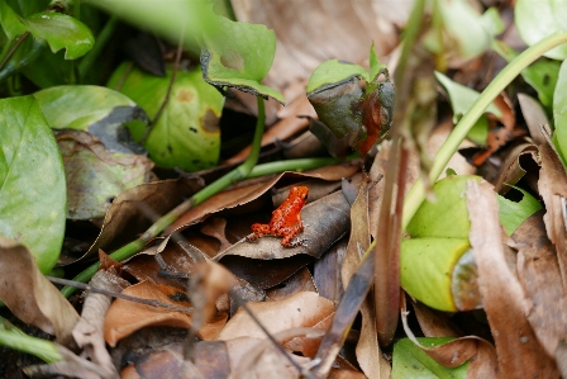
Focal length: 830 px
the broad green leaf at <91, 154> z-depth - 31.2 cm
